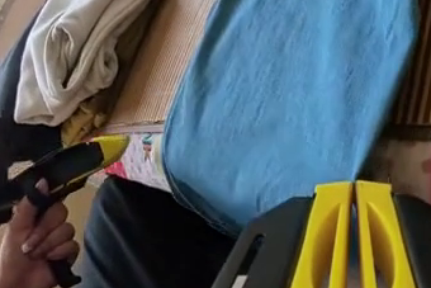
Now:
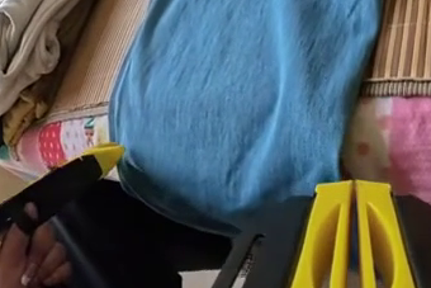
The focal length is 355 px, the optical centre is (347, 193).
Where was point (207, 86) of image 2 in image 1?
[260, 117]
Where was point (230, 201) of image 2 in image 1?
hidden
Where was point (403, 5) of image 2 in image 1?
out of view
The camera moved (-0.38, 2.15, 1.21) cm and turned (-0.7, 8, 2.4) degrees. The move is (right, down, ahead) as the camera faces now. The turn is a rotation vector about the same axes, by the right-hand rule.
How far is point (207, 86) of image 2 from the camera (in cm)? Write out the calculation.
Same point in image 1: (260, 117)
Lens distortion: too large to triangulate
Depth ≈ 26.1 cm
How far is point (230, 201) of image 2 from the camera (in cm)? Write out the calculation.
Same point in image 1: hidden, so can't triangulate
Depth ≈ 24.8 cm
